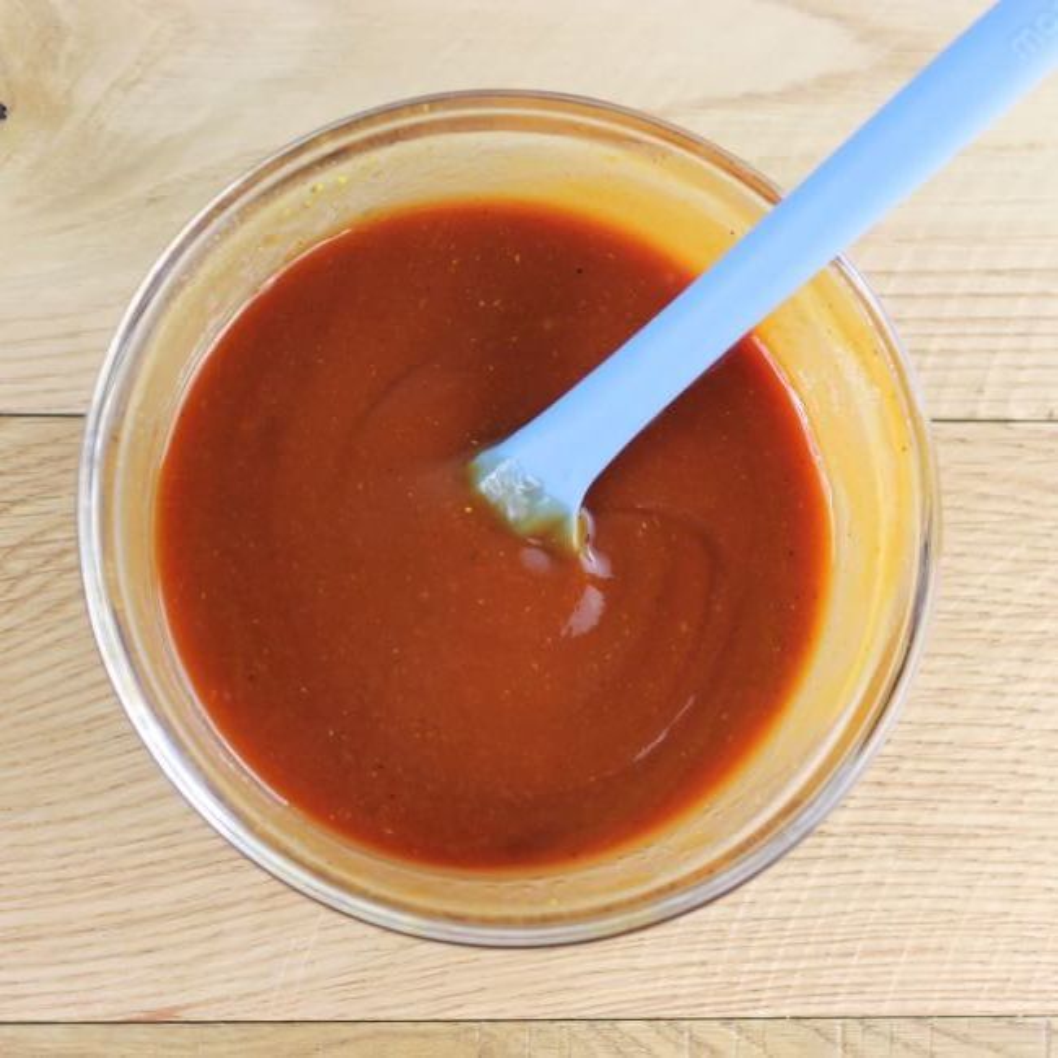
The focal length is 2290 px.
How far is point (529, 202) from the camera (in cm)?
45.6
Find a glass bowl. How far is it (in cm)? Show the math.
Position in the image: (808, 358)
Edges: (202, 215), (847, 788)
Span in the image = √((847 − 202)² + (788 − 215)²) = 863 px
Physical span ≈ 17.0 cm
Distance = focal length × physical span / span in the image = 2290 × 17.0 / 863 = 45.1 cm
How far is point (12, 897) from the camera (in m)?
0.472
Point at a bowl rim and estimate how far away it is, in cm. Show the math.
Position in the image: (370, 904)
Edges: (90, 402), (878, 747)
Span in the image = √((878 − 90)² + (747 − 402)²) = 860 px
Physical span ≈ 16.6 cm
Distance = focal length × physical span / span in the image = 2290 × 16.6 / 860 = 44.2 cm
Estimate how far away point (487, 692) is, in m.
0.431
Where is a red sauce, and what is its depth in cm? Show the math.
Position in the image: (451, 599)
Edges: (231, 326), (730, 770)
Span in the image = √((730 − 231)² + (770 − 326)²) = 668 px
Physical span ≈ 12.8 cm
Distance = focal length × physical span / span in the image = 2290 × 12.8 / 668 = 43.9 cm
